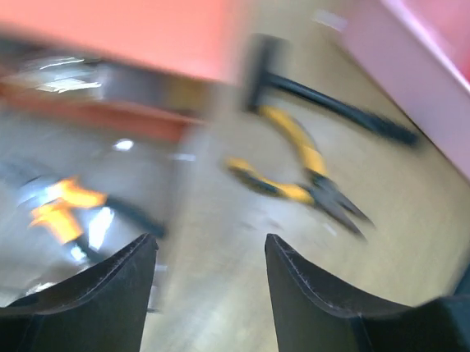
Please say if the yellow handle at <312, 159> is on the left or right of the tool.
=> Right.
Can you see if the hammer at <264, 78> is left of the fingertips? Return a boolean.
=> False
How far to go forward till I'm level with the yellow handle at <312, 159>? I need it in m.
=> 0.149 m.
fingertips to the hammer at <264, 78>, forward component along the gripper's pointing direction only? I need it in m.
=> 0.210 m.
